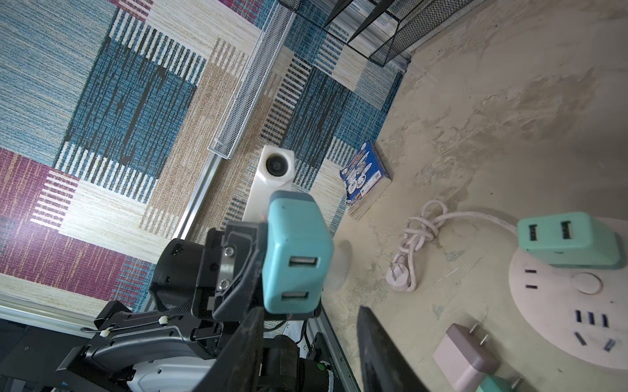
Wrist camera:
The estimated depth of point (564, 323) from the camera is 16.8 centimeters.
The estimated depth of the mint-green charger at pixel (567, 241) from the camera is 15.0 centimeters.
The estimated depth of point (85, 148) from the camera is 54.7 centimeters.
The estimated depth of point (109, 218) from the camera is 57.7 centimeters.
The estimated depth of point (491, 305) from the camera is 23.8 centimeters.
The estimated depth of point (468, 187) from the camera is 31.6 centimeters.
